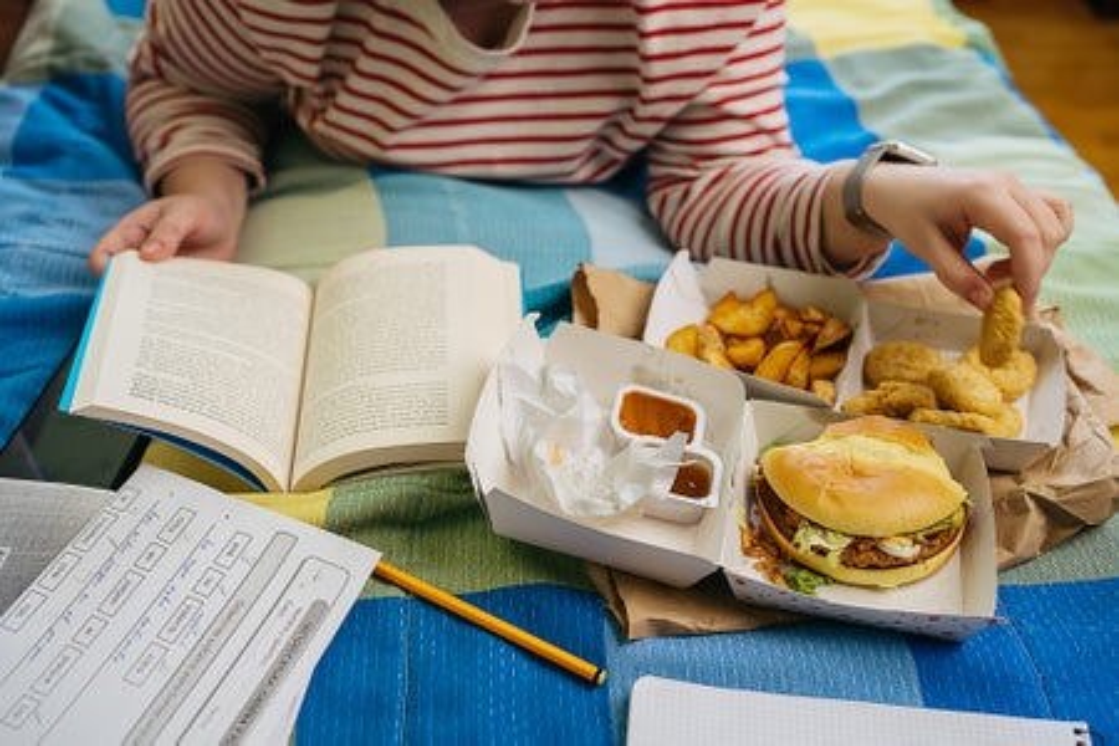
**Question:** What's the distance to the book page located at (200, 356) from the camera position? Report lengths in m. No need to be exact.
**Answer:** 0.85 metres

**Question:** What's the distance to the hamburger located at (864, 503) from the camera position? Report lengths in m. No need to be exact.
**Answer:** 0.77 metres

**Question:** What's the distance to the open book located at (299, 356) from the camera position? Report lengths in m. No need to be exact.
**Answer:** 0.90 metres

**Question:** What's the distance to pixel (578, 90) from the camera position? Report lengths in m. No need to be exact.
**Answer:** 1.03 metres

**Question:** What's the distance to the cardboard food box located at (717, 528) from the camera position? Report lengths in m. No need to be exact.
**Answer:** 0.78 metres

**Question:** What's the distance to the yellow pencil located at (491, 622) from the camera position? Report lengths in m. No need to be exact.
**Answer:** 0.78 metres

